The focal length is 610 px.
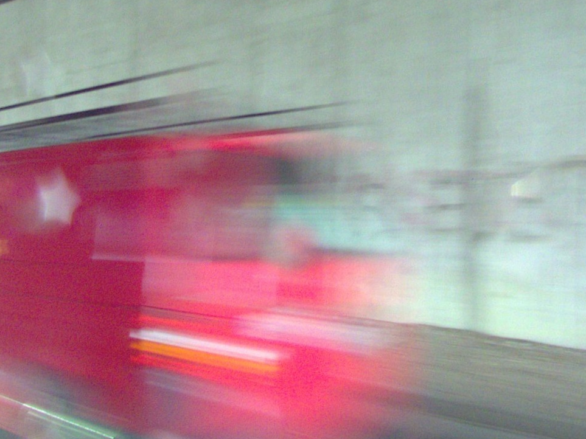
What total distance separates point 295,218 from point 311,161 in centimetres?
22

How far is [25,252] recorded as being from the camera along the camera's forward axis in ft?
10.2

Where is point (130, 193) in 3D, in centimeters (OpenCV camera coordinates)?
(-76, -12, 278)

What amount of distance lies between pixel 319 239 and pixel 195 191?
2.13 ft

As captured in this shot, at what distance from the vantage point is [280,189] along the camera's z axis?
7.80 ft

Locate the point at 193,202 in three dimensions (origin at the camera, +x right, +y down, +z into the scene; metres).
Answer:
(-0.43, -0.07, 2.58)

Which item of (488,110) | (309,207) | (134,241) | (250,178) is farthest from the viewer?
(488,110)

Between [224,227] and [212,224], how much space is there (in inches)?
2.4

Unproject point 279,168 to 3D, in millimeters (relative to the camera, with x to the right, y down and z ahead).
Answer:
(-54, -193, 2403)

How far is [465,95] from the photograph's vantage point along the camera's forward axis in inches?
273

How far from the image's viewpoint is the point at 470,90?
695 centimetres

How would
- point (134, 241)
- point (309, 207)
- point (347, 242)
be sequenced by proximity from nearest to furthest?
1. point (347, 242)
2. point (309, 207)
3. point (134, 241)

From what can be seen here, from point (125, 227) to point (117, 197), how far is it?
16cm

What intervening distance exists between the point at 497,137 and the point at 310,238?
5.13 meters

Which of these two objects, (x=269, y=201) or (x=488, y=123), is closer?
(x=269, y=201)

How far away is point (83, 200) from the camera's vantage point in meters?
2.96

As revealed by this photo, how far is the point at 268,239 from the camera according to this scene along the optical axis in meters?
2.32

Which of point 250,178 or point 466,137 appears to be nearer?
point 250,178

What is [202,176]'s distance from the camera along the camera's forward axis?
2572mm

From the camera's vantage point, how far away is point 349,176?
2.24 metres

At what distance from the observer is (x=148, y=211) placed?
8.73 feet

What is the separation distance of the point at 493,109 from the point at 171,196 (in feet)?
16.5
